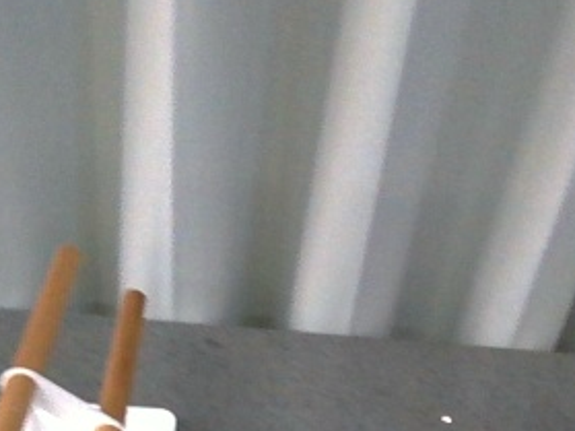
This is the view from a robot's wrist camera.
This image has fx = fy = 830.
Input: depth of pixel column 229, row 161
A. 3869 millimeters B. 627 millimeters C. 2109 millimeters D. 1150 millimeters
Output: B
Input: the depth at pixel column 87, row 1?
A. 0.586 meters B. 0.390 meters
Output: A
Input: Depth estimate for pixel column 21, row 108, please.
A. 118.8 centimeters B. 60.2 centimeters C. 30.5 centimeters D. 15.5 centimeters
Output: B
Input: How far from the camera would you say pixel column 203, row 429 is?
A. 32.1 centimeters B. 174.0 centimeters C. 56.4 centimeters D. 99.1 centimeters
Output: C
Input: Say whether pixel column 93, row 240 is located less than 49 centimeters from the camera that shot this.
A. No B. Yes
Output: A
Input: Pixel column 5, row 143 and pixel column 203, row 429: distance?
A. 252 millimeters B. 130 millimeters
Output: A
